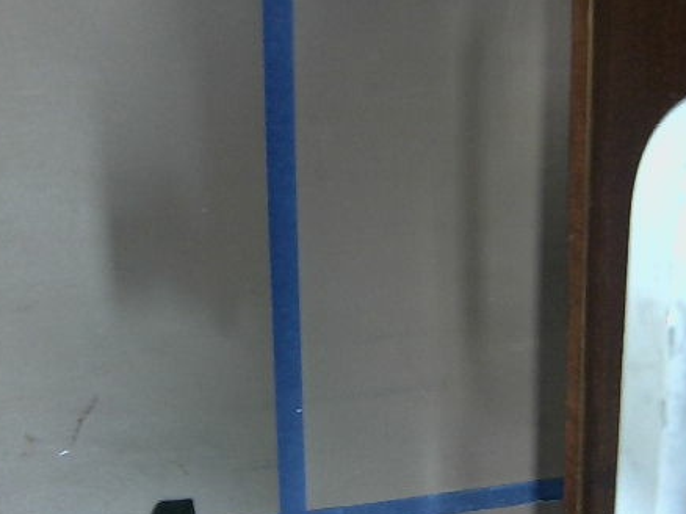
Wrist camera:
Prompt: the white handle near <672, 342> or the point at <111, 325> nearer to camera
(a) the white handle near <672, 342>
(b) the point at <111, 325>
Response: (a) the white handle near <672, 342>

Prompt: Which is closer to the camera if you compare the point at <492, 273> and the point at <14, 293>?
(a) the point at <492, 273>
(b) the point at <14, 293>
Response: (b) the point at <14, 293>

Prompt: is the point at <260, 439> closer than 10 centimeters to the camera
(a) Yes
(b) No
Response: (b) No

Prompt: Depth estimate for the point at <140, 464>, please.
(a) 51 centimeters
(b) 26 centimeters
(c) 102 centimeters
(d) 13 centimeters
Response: (b) 26 centimeters

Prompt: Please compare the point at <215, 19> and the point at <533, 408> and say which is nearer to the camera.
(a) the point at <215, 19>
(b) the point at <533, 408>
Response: (a) the point at <215, 19>

